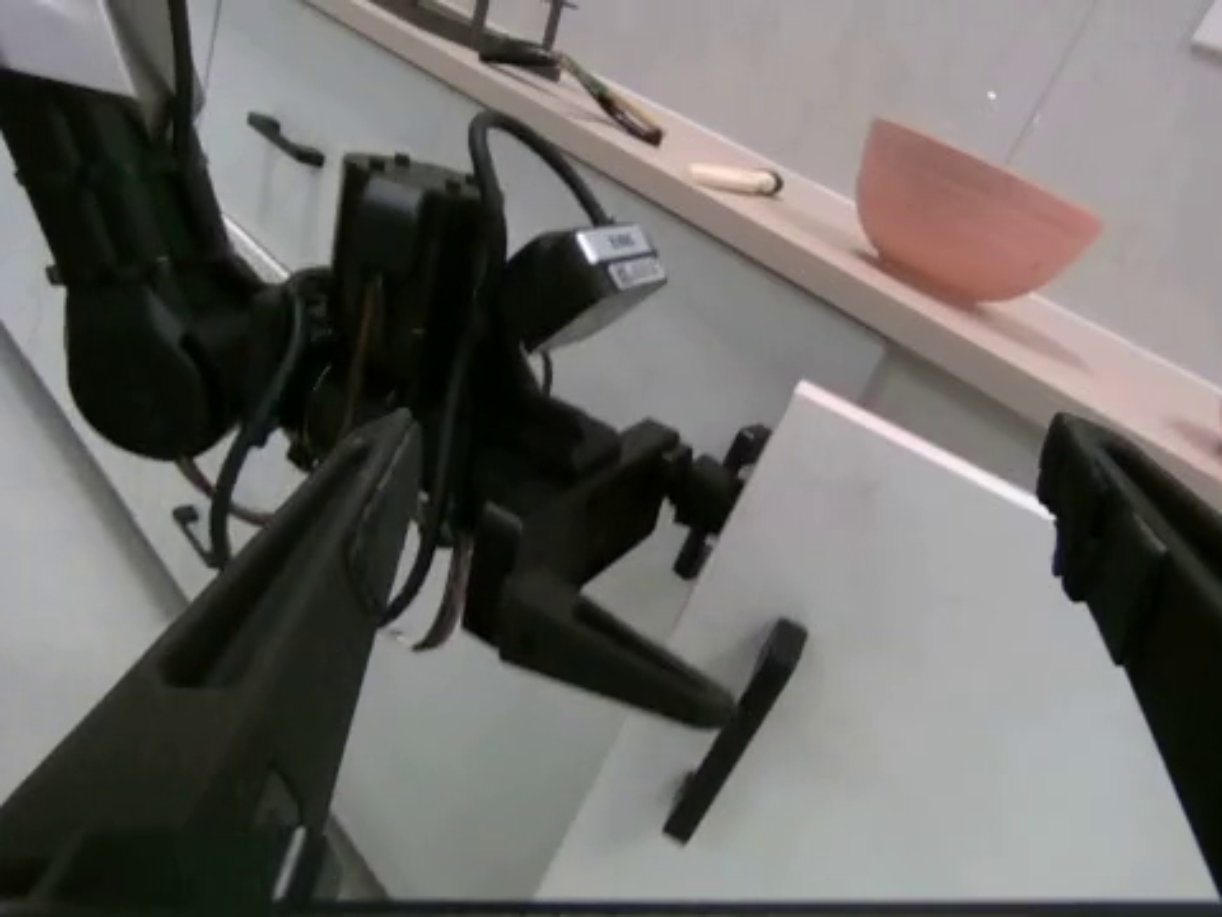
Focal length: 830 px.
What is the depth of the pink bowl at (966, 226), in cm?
46.6
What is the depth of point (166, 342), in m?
0.29
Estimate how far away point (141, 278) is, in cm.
28.8
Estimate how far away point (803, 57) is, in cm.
105.2
